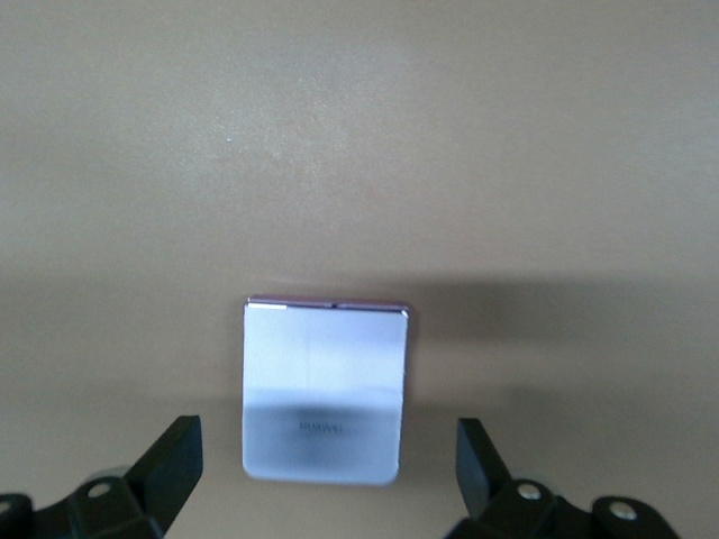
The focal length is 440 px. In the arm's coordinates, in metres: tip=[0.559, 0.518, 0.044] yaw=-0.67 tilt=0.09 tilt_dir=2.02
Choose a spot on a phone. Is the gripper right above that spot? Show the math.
Phone: at (322, 370)
Going straight down, the gripper lands at: (344, 396)
Offset right in the image ≈ -0.009 m
Offset up in the image ≈ 0.012 m
Image right, in the arm's axes = (cos(yaw), sin(yaw)) = (cos(-0.67), sin(-0.67)) = (0.784, -0.621)
Image up, in the arm's axes = (-sin(yaw), cos(yaw)) = (0.621, 0.784)
Move = offset right × image right + offset up × image up = -0.009 × (0.784, -0.621) + 0.012 × (0.621, 0.784) = (0.000, 0.015) m
Goal = tip + move = (0.559, 0.518) + (0.000, 0.015) = (0.559, 0.533) m
Distance to move = √(0.000² + 0.015²) = 0.015 m
Lined up (within 0.02 m)? 0.015 < 0.02, so yes
